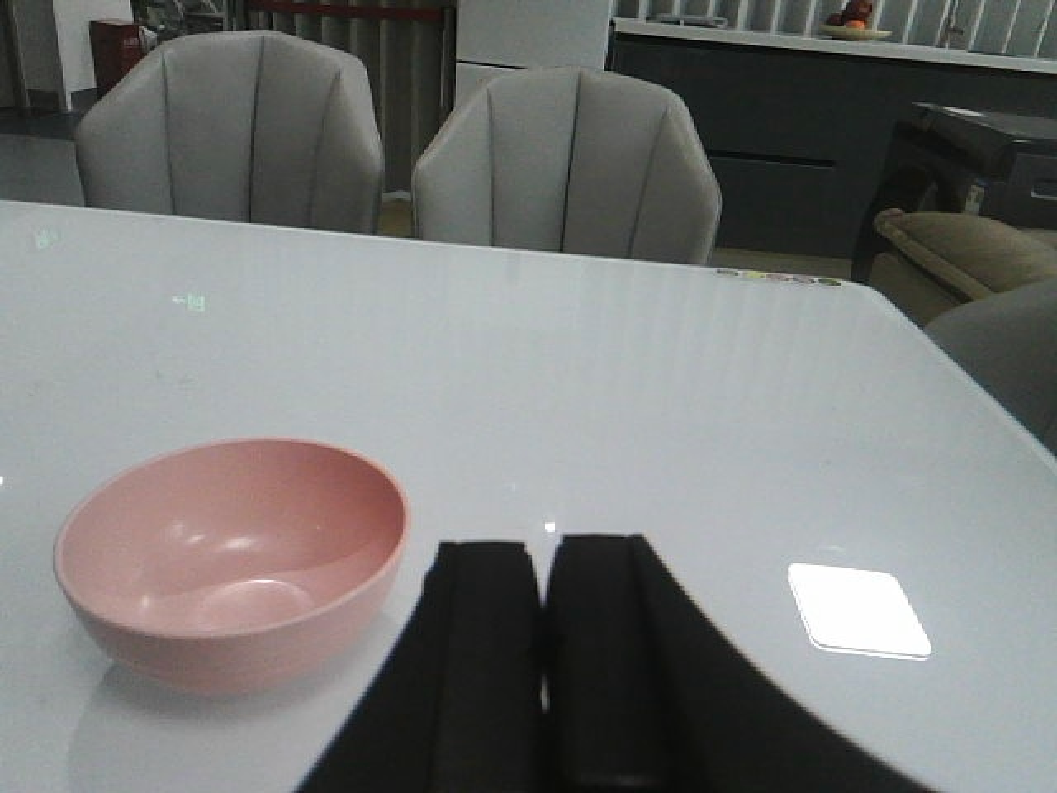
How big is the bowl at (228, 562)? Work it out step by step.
Actual span ~ 12.4 cm
Edges: (55, 566), (397, 566)
Span in the image = 397 - 55 = 342 px
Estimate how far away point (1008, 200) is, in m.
1.657
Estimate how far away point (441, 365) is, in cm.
62.8
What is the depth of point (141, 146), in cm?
130.9
